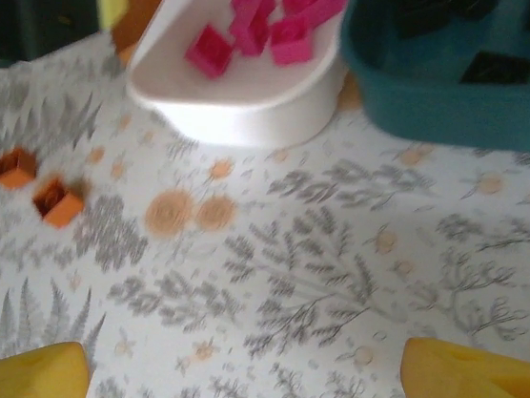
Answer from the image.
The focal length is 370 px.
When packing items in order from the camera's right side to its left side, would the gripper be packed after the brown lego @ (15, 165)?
no

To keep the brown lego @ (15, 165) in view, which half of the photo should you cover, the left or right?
right

